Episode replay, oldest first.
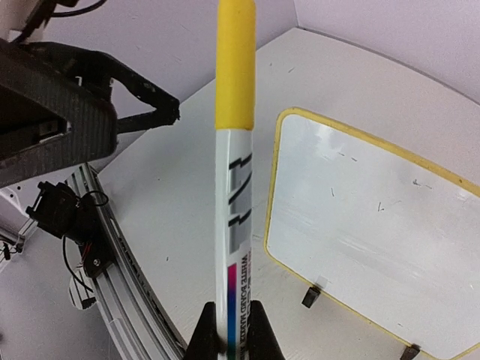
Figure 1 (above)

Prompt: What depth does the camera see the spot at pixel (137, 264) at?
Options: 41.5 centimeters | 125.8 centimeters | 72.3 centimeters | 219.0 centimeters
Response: 41.5 centimeters

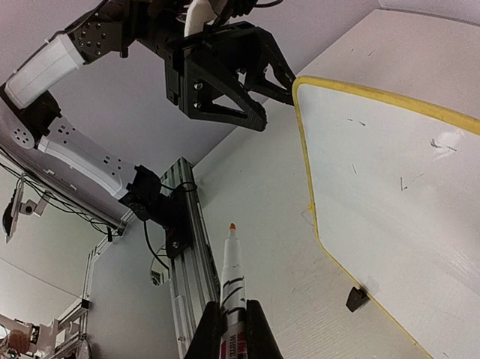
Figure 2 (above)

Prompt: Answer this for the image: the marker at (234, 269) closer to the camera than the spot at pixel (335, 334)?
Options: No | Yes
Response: Yes

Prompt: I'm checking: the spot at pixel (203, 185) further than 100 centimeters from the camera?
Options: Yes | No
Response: No

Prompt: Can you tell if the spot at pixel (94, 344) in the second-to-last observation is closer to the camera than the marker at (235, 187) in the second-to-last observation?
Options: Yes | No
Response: No

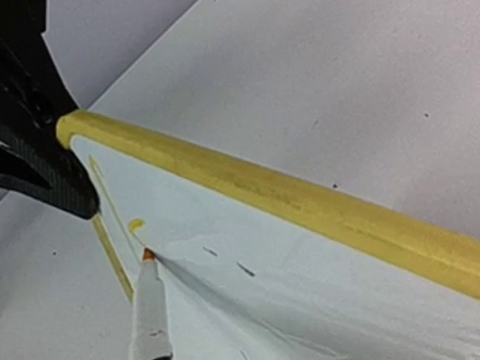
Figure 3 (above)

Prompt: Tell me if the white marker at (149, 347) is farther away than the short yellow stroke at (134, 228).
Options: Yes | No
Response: No

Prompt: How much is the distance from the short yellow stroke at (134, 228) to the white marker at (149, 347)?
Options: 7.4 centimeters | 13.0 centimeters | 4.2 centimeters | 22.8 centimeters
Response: 4.2 centimeters

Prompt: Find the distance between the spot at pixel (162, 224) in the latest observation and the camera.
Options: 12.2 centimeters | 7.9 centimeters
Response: 12.2 centimeters

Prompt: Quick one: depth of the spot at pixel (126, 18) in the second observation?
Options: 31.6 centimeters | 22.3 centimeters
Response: 22.3 centimeters

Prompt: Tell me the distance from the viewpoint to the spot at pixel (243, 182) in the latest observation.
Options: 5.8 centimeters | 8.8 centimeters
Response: 8.8 centimeters

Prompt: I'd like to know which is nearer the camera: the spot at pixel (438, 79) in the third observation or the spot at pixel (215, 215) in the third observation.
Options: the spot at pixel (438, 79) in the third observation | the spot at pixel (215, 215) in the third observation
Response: the spot at pixel (215, 215) in the third observation

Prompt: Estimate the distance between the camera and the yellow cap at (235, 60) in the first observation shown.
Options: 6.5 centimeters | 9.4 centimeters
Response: 6.5 centimeters

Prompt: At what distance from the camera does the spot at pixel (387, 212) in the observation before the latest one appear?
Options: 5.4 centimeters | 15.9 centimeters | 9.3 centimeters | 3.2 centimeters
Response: 15.9 centimeters

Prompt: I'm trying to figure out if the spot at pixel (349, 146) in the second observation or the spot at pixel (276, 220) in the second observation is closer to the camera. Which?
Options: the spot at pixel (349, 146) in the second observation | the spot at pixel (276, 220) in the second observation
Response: the spot at pixel (349, 146) in the second observation

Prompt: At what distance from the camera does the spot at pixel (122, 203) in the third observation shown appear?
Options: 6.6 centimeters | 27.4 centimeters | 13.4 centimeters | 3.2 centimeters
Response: 13.4 centimeters

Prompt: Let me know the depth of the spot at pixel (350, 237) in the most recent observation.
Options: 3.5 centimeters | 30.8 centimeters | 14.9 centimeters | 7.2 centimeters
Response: 7.2 centimeters

